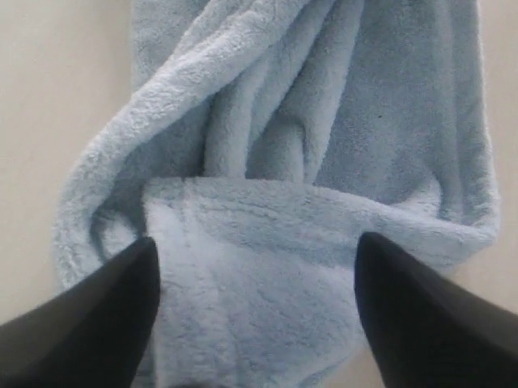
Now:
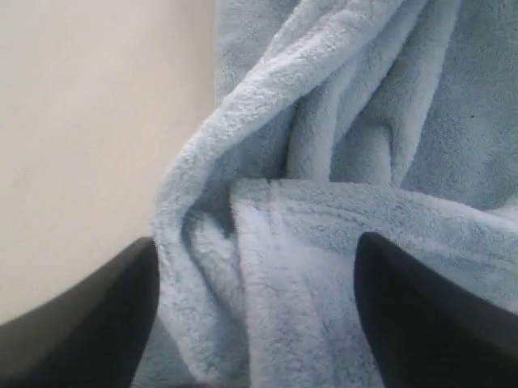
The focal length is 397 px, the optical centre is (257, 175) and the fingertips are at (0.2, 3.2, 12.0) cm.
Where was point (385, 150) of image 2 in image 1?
[298, 148]
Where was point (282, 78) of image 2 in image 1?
[189, 75]
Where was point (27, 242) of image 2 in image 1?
out of view
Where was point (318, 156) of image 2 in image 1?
[233, 154]
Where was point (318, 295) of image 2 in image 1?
[226, 290]
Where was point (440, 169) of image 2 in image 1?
[352, 165]
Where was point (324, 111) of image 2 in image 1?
[237, 110]
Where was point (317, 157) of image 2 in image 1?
[232, 155]
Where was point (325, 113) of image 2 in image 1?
[239, 111]
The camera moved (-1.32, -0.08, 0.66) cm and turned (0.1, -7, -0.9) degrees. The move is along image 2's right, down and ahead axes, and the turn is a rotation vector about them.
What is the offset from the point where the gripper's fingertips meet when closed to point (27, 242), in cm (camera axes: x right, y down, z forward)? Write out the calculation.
In image 1: out of view, so can't triangulate
Depth: about 21.5 cm
Right of the camera: about -12.3 cm
Down from the camera: about 3.6 cm
From the fingertips = (right, down, depth) - fingertips = (-12.3, 3.6, 21.5) - (0.2, 3.2, 12.0) = (-12.5, 0.4, 9.5) cm
Between the fingers? no
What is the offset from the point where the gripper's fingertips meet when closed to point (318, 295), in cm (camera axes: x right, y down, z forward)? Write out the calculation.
In image 1: (226, 290)
Lens distortion: small
Without the rotation = (226, 290) rotated by (-0.1, 7, 0.9) degrees = (273, 290)
Disparity in x = 273 - 318 = -45 px
Pixels from centre = 273 - 257 = 16 px
Depth = (focal length * move right - pixels from centre * move ahead) / disparity = (397 * (-1.32) - 16 * 0.66) / (-45) = (-524.04 - 10.56) / (-45) = -534.6 / (-45) = 11.9 cm
Right of the camera = (x - centre x) * depth / focal length = (318 - 257) * 11.9 / 397 = 1.8 cm
Down from the camera = (y - centre y) * depth / focal length = (295 - 175) * 11.9 / 397 = 3.6 cm
From the fingertips = (right, down, depth) - fingertips = (1.8, 3.6, 11.9) - (0.2, 3.2, 12.0) = (1.6, 0.4, -0.1) cm
Between the fingers? yes
